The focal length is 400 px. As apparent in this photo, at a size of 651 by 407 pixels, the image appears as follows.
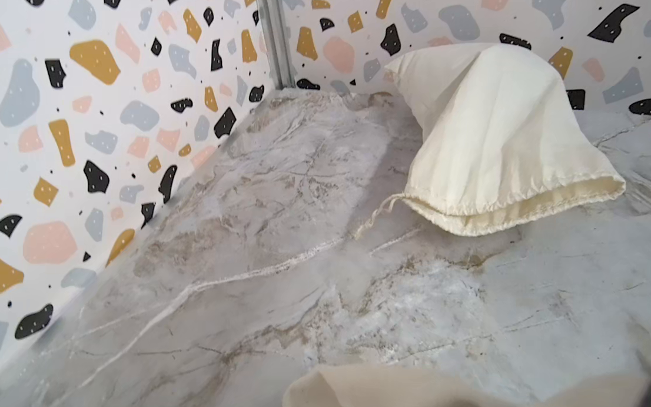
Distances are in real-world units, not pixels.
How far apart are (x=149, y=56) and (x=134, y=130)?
0.298 feet

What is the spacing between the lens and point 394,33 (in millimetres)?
663

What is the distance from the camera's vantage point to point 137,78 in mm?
488

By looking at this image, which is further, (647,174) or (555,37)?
(555,37)

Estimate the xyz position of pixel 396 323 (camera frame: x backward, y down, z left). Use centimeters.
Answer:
(-36.7, 10.4, -6.2)

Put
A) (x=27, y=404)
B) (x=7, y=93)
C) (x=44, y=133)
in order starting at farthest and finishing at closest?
(x=44, y=133), (x=7, y=93), (x=27, y=404)

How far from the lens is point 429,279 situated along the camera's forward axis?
0.40 metres

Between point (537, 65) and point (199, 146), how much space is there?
1.456ft

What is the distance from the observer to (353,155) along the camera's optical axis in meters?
0.56

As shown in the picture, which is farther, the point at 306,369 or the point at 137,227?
the point at 137,227

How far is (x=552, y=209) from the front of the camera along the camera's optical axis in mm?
367

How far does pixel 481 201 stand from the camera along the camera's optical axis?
1.279 ft

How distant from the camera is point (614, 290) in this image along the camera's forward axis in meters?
0.38

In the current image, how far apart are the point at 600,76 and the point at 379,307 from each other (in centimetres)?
44.7

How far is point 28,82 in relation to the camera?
371 millimetres

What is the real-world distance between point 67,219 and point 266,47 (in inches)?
17.66

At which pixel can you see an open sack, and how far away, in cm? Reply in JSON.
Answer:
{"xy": [495, 148], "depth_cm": 41.8}

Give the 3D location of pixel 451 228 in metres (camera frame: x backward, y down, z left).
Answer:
(-0.388, 0.024, -0.113)
